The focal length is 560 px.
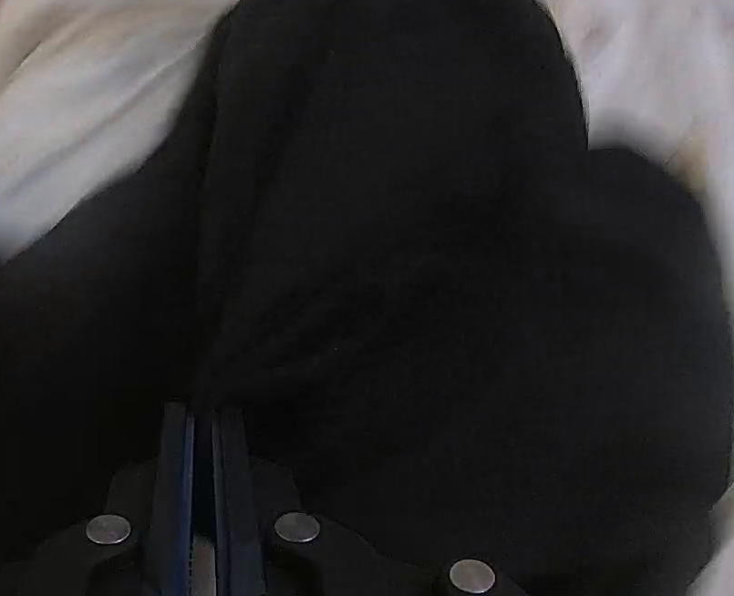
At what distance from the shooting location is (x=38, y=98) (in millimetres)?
294

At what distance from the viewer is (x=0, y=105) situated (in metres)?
0.293

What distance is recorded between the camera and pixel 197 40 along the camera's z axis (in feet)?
1.084

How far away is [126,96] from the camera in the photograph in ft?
1.017

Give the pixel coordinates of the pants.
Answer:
(408, 236)

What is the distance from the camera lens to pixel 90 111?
0.301 metres

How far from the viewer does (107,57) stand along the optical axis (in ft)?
1.025

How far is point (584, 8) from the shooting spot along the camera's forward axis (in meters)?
0.365

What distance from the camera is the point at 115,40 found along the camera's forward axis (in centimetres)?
31.7
